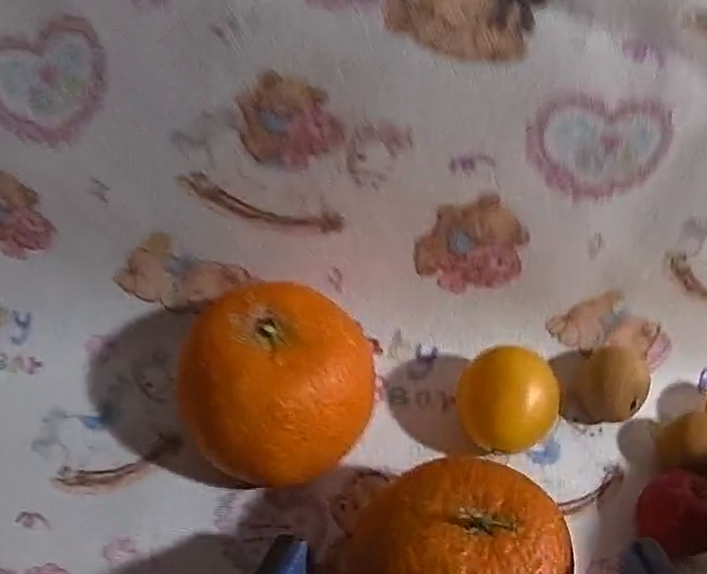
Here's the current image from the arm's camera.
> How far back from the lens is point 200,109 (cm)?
about 11.7 cm
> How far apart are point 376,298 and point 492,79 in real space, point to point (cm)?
about 7.3 cm
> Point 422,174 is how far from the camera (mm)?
about 130 mm
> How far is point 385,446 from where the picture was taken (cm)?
about 15.0 cm
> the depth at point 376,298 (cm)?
about 16.0 cm
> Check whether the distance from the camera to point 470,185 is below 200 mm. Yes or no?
yes
